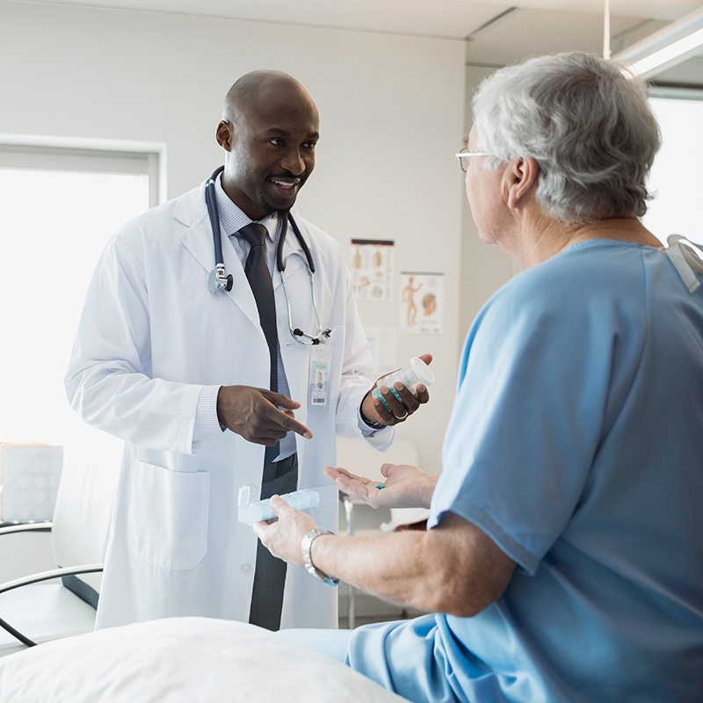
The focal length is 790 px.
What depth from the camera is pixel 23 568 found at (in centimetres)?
385

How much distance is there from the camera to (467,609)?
0.92 meters

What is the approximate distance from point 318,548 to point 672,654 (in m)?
0.48

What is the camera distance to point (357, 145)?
408cm

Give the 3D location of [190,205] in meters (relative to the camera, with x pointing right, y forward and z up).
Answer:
(-0.42, 2.04, 0.38)

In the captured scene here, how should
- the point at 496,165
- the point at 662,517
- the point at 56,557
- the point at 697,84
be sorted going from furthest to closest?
the point at 697,84
the point at 56,557
the point at 496,165
the point at 662,517

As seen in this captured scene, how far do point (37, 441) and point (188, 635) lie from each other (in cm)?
332

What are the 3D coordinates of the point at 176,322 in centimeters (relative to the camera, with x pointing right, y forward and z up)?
(-42, 191, 7)

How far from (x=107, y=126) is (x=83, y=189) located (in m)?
0.44

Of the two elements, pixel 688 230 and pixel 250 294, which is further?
pixel 688 230

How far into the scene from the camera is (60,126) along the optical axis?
12.2 feet

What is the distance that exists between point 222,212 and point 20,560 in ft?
8.55

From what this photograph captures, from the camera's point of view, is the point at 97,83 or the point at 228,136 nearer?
the point at 228,136

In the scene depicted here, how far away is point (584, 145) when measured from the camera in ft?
3.39

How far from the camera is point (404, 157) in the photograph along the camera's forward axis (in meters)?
4.15

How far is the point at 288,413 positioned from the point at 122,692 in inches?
37.4

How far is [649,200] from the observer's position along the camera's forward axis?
3.73ft

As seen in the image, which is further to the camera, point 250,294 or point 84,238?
point 84,238

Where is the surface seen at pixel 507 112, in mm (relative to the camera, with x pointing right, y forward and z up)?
(217, 1094, 333)

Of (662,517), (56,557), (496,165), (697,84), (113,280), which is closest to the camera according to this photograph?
(662,517)

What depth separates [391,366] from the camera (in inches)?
164

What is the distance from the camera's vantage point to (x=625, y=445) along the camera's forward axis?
0.91 m

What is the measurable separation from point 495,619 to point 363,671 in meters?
0.25
